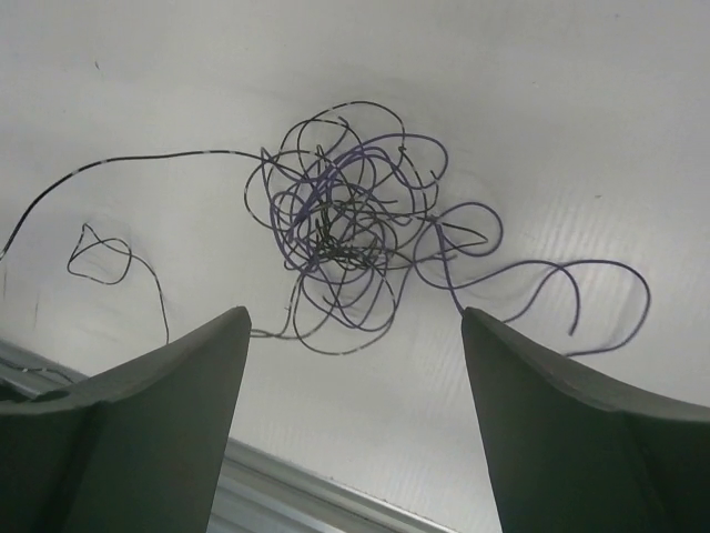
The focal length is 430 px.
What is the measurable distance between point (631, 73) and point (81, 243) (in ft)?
1.430

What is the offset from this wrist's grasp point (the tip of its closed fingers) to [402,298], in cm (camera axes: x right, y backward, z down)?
(3.3, -16.4, 0.6)

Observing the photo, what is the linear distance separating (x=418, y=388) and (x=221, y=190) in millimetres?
213

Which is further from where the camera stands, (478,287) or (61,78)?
(61,78)

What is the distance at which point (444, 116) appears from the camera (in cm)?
29.4

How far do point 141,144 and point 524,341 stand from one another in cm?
34.2

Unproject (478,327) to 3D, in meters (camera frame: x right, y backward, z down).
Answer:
(0.037, -0.134, 0.019)

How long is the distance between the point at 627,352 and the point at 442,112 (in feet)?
0.652

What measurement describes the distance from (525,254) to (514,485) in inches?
8.30

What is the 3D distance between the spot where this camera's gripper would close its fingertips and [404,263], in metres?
0.165

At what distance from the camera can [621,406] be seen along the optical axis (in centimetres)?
6.9

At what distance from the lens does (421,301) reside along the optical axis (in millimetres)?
310

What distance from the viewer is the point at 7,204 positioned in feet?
1.267

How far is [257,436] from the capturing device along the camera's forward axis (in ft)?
1.176

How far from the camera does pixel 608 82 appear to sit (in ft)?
0.890

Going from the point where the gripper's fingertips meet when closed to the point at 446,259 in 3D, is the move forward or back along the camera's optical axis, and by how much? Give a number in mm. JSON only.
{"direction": "forward", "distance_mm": 153}

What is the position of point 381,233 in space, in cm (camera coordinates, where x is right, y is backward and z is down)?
(1.6, -31.1, -2.3)

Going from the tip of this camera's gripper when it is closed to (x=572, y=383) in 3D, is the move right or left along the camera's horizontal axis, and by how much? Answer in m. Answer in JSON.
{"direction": "right", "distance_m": 0.043}

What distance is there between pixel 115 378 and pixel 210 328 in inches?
1.41

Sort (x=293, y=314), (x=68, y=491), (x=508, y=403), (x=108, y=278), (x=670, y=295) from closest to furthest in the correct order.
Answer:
(x=68, y=491), (x=508, y=403), (x=670, y=295), (x=293, y=314), (x=108, y=278)

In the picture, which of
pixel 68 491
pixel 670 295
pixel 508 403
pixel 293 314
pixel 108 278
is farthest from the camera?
pixel 108 278

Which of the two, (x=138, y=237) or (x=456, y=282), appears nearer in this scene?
(x=456, y=282)

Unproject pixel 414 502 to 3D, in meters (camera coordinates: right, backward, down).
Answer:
(0.043, -0.333, 0.185)

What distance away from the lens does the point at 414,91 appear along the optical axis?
0.297 metres

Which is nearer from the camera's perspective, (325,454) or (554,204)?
(554,204)

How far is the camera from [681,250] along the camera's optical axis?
26.6 centimetres

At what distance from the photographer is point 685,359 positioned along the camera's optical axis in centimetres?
26.8
